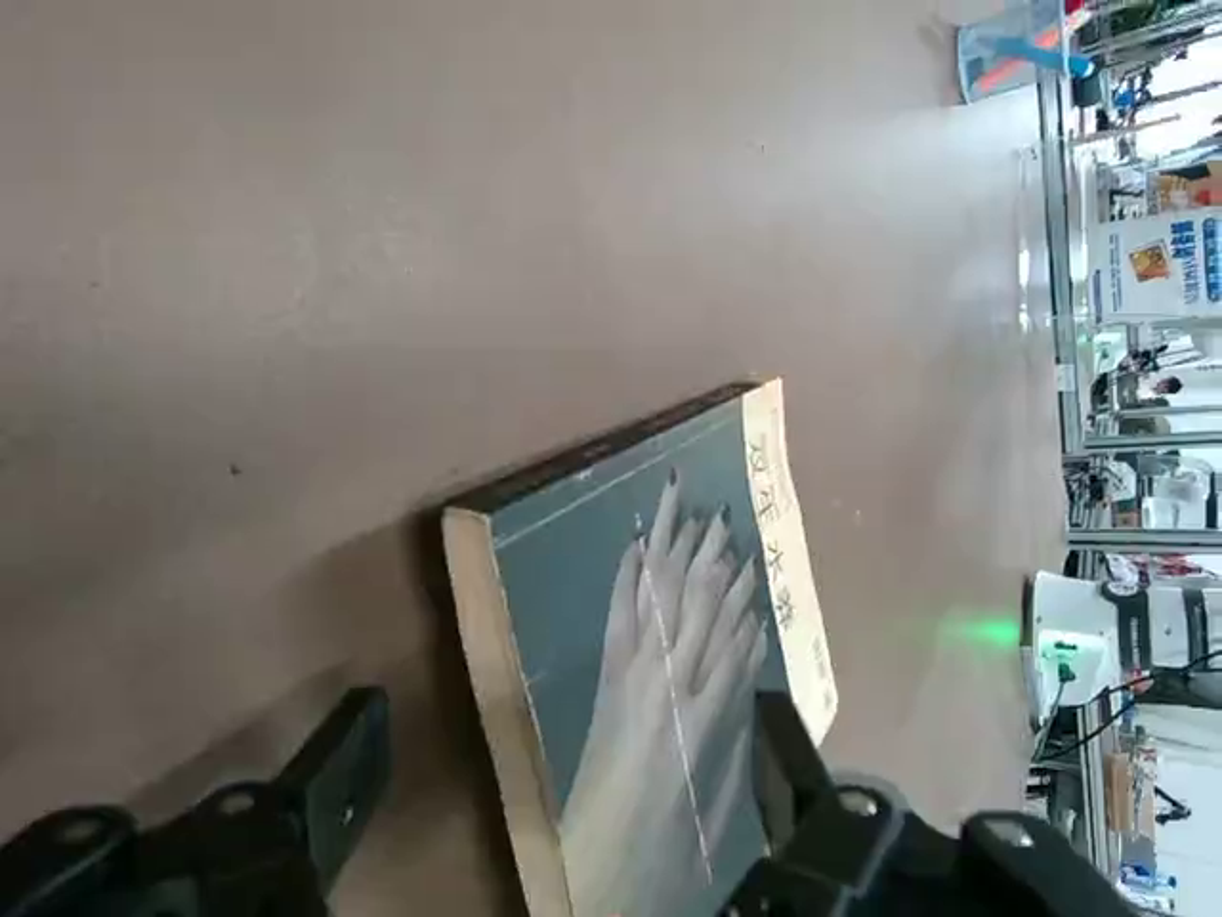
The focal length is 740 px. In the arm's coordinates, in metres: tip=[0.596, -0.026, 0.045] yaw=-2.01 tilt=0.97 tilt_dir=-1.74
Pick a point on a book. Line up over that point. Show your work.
Book: pixel (650, 633)
Where the gripper would land: (525, 700)
Error right in the picture ≈ 0.059 m
Error up in the picture ≈ 0.009 m
Picture right, in the arm's axes = (cos(yaw), sin(yaw)) = (cos(-2.01), sin(-2.01)) = (-0.425, -0.905)
Picture up, in the arm's axes = (-sin(yaw), cos(yaw)) = (0.905, -0.425)
Move = error right × picture right + error up × picture up = 0.059 × (-0.425, -0.905) + 0.009 × (0.905, -0.425) = (-0.017, -0.057) m
Target = tip + move = (0.596, -0.026) + (-0.017, -0.057) = (0.579, -0.083) m
Length of the move = √((-0.017)² + (-0.057)²) = 0.059 m
Lined up before moving (within 0.02 m)? 0.059 ≥ 0.02, so no
